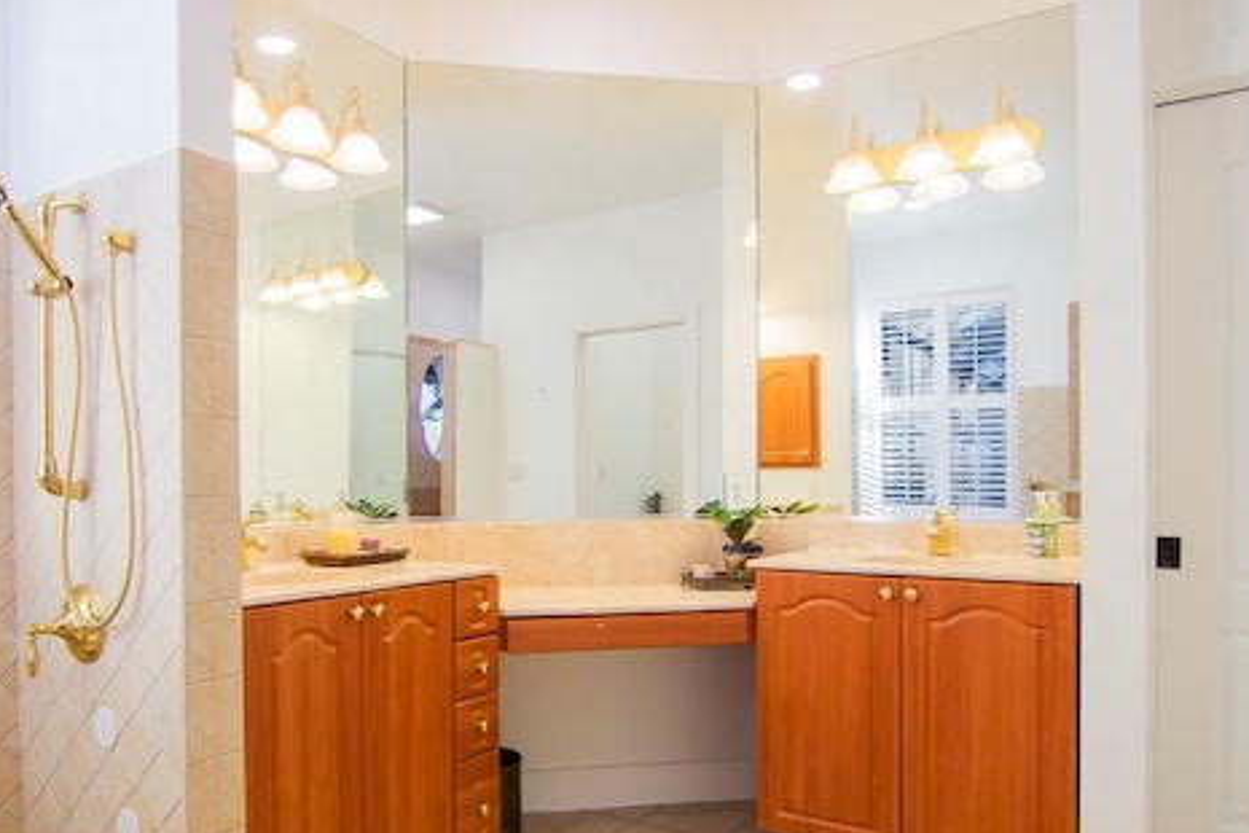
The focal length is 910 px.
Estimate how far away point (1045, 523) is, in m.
2.746
